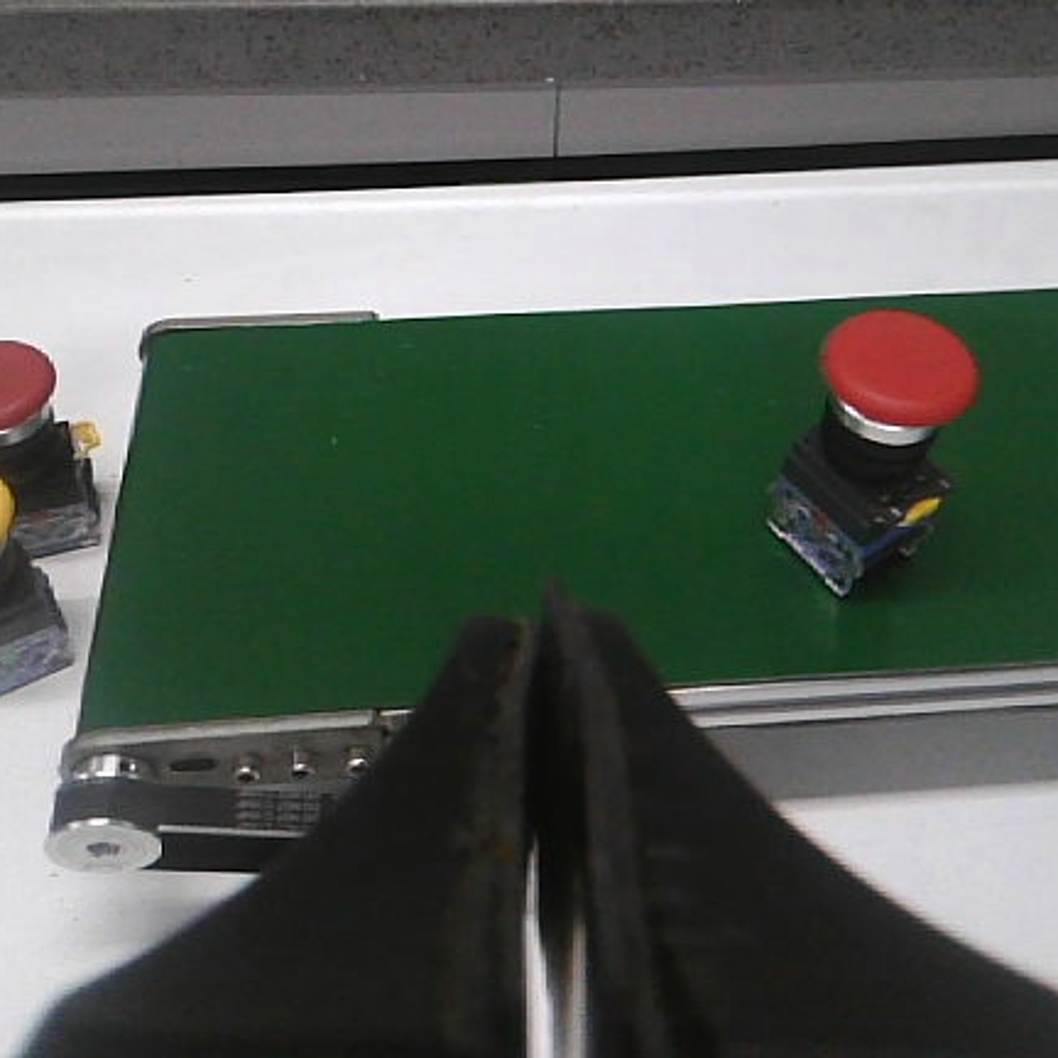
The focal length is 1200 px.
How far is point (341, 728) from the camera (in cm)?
30.7
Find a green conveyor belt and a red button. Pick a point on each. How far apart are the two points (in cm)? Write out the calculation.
Green conveyor belt: pixel (346, 488), depth ≈ 36.2 cm
Red button: pixel (895, 366), depth ≈ 30.1 cm
Offset across the image ≈ 15.1 cm
Depth offset = 36.2 − 30.1 = 6.1 cm
Distance = √(offset across the image² + depth offset²) = √(15.1² + 6.1²) = 16.3 cm
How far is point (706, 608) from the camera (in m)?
0.334
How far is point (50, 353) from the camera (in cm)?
49.3
